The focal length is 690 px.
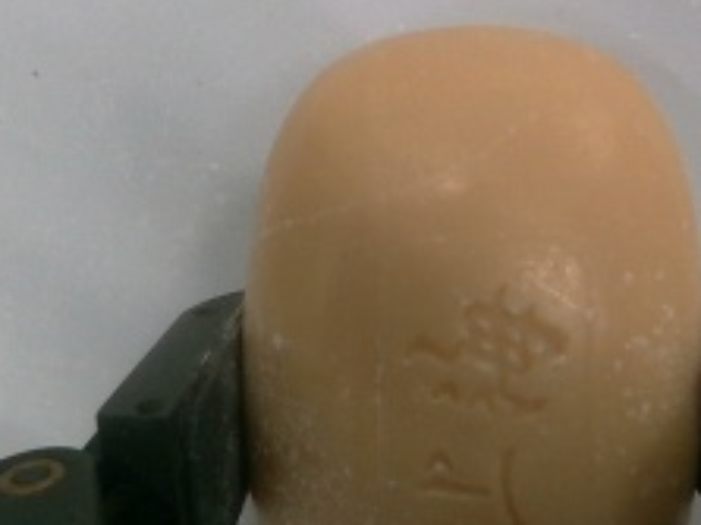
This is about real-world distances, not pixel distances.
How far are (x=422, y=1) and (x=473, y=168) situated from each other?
3.7cm

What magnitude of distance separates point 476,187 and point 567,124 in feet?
0.040

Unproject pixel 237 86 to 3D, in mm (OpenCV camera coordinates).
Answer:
(-16, -25, 99)

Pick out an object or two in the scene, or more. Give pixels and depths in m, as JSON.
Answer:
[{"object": "tan oval soap bar", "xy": [476, 165], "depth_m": 0.070}]

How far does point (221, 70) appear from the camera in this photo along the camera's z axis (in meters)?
0.099

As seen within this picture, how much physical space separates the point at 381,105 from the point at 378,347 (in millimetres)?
26

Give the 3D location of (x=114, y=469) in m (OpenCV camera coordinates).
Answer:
(-0.023, 0.020, 0.068)

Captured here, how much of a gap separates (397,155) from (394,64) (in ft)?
0.036

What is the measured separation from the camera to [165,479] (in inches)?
2.66

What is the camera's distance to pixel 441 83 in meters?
0.073

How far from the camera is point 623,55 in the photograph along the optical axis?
9.3 centimetres

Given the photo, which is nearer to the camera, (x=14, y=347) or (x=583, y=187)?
(x=583, y=187)

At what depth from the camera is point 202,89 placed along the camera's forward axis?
3.93 inches

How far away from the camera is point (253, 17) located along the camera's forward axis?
9.8 centimetres

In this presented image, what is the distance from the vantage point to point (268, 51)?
0.098 meters

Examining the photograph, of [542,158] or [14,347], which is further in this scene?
[14,347]

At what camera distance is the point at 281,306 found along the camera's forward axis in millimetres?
76
